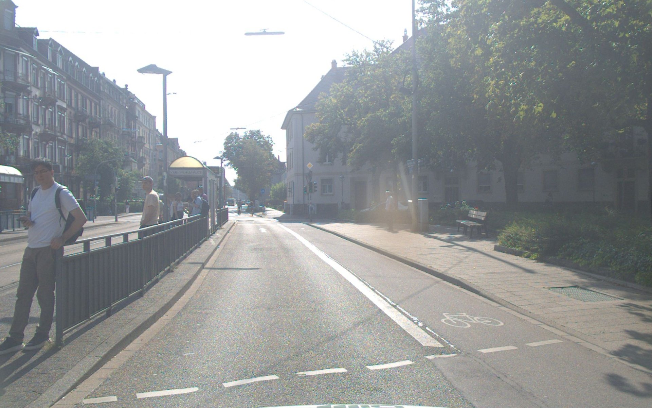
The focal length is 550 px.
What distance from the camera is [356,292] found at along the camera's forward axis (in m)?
9.34

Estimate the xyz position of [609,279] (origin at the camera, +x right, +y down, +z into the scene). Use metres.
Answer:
(5.00, 1.34, 9.85)

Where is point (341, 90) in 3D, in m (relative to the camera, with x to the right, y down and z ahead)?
(0.88, -9.10, 47.59)

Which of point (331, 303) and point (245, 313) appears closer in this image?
point (245, 313)

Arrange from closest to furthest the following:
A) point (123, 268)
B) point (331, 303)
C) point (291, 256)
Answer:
point (123, 268) → point (331, 303) → point (291, 256)

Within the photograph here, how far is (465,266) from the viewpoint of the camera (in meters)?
12.0

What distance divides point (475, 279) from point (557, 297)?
6.06 ft

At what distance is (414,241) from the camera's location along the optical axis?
1839cm

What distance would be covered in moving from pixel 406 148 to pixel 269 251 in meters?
14.3

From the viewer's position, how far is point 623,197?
40.4m

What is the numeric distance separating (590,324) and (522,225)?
26.7 feet

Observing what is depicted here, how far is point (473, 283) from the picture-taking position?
32.9ft

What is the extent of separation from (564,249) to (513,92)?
3.67 m

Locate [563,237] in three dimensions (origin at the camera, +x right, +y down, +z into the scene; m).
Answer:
(5.15, 0.77, 12.14)

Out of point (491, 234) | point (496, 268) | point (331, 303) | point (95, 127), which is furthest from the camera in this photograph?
point (95, 127)

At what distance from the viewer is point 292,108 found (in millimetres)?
56992

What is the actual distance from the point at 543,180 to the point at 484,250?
33797mm

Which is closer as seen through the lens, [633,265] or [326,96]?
[633,265]

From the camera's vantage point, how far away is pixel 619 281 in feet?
31.7

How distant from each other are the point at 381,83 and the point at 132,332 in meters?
33.7

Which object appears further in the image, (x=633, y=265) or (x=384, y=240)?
(x=384, y=240)

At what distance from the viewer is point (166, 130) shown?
11.4 m

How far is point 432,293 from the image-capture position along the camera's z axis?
9447 millimetres
